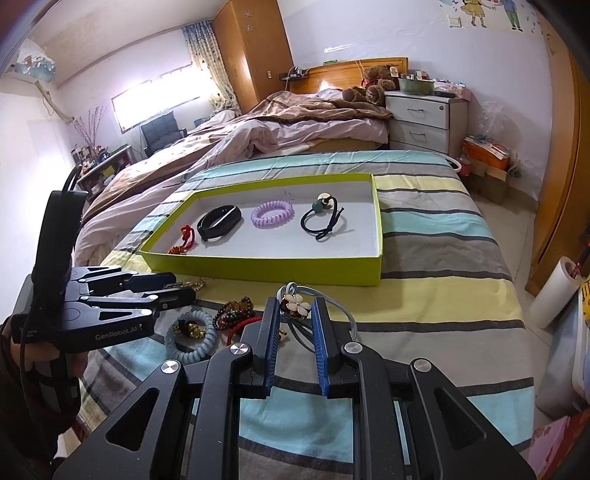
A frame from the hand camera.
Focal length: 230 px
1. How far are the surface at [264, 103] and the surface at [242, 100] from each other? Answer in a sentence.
Going straight from the surface at [264, 103] to the surface at [242, 100] covers 55.2 cm.
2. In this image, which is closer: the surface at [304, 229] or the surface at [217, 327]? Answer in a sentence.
Of the surface at [304, 229] and the surface at [217, 327], nearest the camera position is the surface at [217, 327].
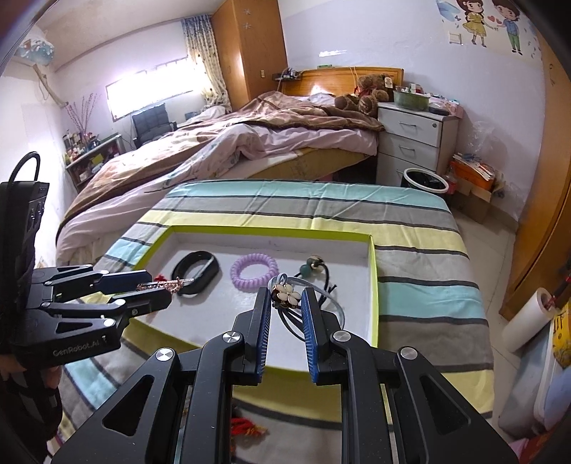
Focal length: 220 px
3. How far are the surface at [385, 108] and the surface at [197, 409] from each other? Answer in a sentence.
Going straight from the surface at [385, 108] to the surface at [197, 409] covers 131.2 cm.
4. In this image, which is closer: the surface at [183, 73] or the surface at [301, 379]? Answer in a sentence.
Of the surface at [183, 73] and the surface at [301, 379], nearest the camera position is the surface at [301, 379].
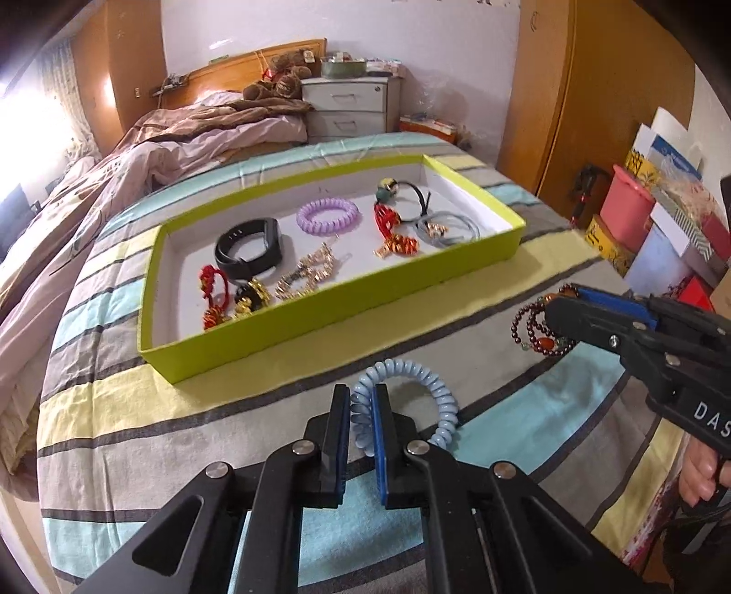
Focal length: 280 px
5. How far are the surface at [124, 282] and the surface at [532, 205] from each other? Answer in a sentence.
Going straight from the surface at [124, 282] to the surface at [532, 205] covers 44.6 cm.
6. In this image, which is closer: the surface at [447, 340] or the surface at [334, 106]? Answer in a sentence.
Of the surface at [447, 340] and the surface at [334, 106], nearest the camera position is the surface at [447, 340].
